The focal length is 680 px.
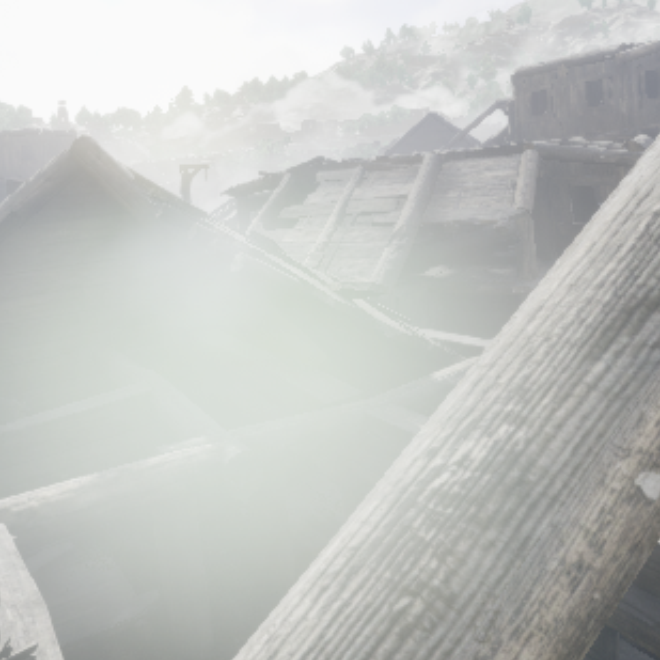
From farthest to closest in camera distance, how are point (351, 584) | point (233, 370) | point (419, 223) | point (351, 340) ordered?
point (419, 223), point (351, 340), point (233, 370), point (351, 584)

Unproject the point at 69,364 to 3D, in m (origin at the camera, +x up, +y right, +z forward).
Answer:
(-0.53, -3.90, 9.97)

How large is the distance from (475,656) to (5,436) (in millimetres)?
7027

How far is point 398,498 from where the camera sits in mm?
1523

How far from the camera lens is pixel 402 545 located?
144 centimetres

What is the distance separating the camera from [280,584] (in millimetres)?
10542

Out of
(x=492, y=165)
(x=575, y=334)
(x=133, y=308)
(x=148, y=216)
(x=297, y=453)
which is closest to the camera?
(x=575, y=334)

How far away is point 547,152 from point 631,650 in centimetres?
1240

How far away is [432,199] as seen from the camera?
1814cm

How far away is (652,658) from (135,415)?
19.9 feet

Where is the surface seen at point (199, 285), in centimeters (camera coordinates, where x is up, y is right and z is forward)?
(74, -215, 1109)

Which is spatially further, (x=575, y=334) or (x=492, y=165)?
(x=492, y=165)

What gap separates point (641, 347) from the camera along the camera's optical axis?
1.56 metres

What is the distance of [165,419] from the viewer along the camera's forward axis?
7.70 metres

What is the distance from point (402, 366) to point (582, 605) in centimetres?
944

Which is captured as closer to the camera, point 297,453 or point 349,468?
point 297,453

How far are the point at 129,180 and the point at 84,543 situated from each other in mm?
5708

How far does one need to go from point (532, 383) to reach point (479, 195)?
16.8 meters

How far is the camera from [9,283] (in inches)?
370

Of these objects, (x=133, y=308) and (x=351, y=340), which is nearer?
(x=133, y=308)

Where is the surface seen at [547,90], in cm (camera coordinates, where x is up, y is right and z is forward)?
(946, 834, 2762)

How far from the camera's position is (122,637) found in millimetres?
9590

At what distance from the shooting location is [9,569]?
4753 mm
